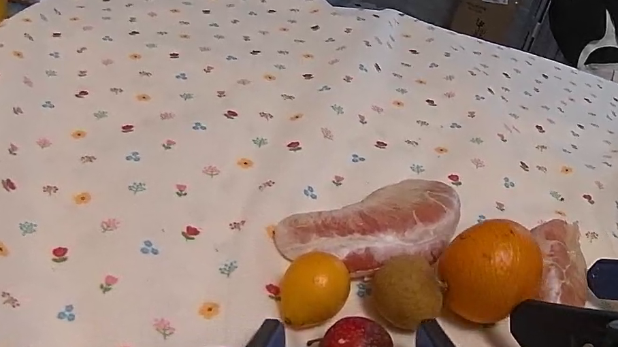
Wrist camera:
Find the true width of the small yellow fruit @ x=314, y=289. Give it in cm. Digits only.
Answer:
2.5
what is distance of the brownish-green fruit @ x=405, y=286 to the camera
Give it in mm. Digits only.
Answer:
183
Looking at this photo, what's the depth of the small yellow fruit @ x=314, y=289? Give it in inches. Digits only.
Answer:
6.9
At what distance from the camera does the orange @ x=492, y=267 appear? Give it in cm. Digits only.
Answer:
18.2
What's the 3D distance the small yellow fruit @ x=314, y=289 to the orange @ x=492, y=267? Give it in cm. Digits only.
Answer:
6.5
